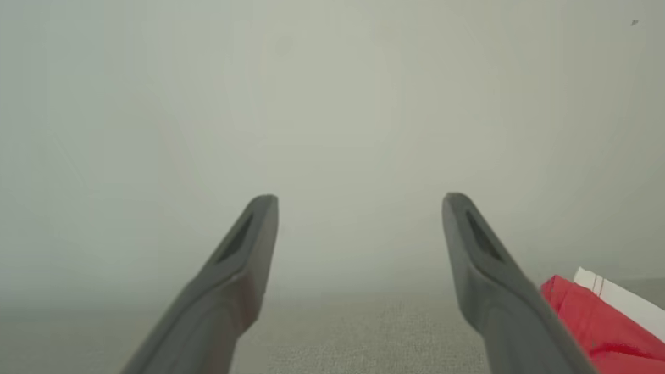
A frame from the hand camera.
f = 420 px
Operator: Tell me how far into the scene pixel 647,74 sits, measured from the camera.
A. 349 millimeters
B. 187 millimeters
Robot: A
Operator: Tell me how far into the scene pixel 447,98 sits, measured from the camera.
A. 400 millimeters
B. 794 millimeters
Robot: A
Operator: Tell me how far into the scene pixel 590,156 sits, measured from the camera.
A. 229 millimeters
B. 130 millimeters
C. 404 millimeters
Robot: C
